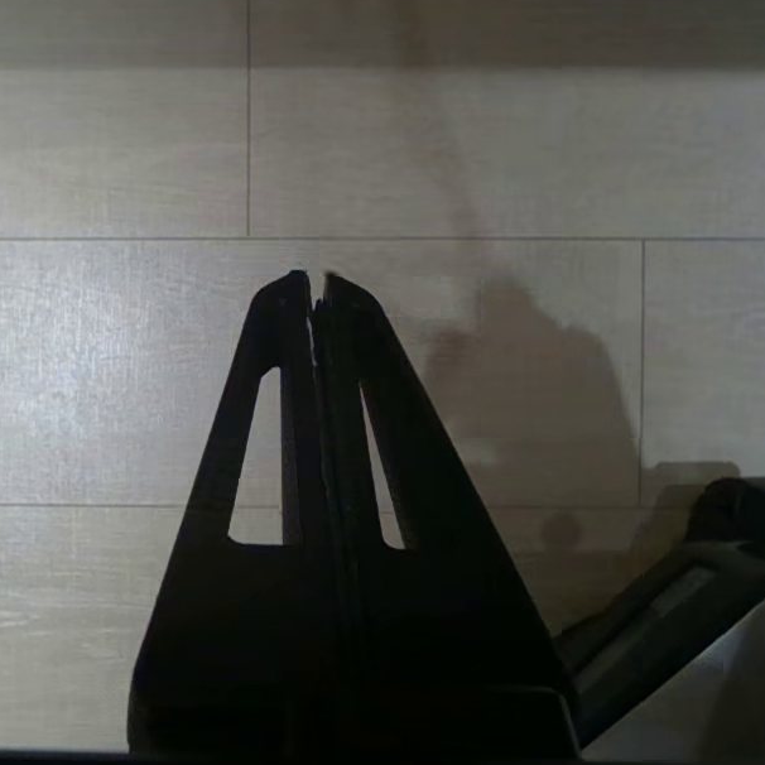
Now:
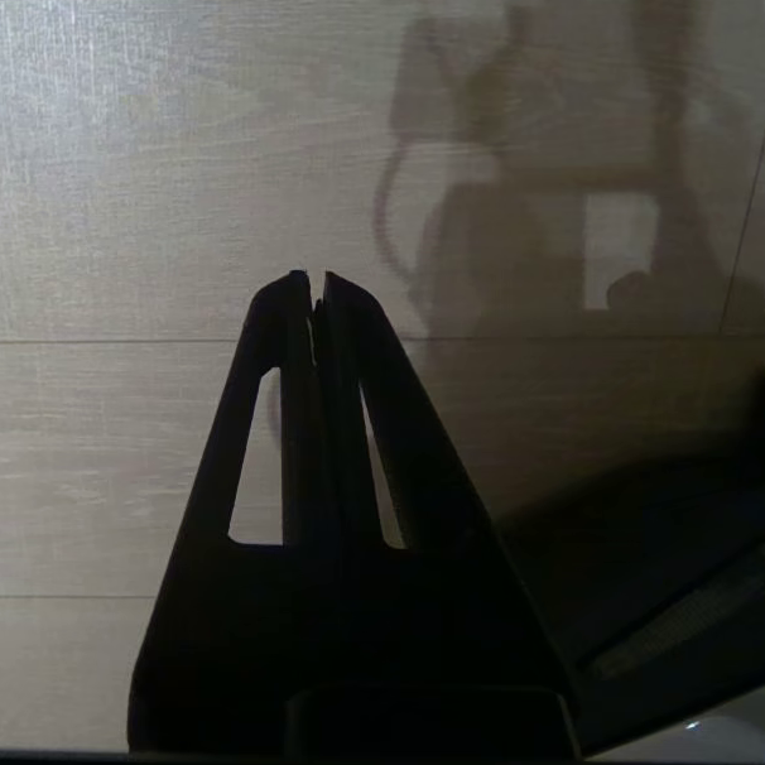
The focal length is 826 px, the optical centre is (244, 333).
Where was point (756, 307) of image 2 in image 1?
[665, 478]
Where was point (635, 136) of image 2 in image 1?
[544, 342]
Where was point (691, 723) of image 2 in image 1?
[611, 729]
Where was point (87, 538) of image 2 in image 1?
[101, 699]
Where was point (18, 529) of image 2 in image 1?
[38, 689]
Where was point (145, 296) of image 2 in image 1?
[168, 465]
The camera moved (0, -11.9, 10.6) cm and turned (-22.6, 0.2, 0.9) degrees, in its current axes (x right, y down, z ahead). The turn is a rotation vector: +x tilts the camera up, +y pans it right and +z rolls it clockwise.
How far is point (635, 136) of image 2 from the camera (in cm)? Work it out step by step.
Same point in image 1: (544, 342)
Lens distortion: small
Without the rotation = (544, 342) rotated by (22.6, -0.2, -0.9) degrees = (562, -5)
Parallax in y = -5 - 136 = -141 px
Pixels from centre = -5 - 333 = -338 px
Depth = (focal length × move down - pixels from centre × move ahead) / parallax = (826 × (-11.9) - (-338) × 10.6) / (-141) = (-9829.4 - (-3582.8)) / (-141) = -6246.6 / (-141) = 44.3 cm
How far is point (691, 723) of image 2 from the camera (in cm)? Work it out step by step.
Same point in image 1: (611, 729)
Lens distortion: small
Without the rotation = (611, 729) rotated by (22.6, -0.2, -0.9) degrees = (576, 371)
Parallax in y = 371 - 723 = -352 px
Pixels from centre = 371 - 333 = 38 px
Depth = (focal length × move down - pixels from centre × move ahead) / parallax = (826 × (-11.9) - 38 × 10.6) / (-352) = (-9829.4 - 402.8) / (-352) = -10232.2 / (-352) = 29.1 cm
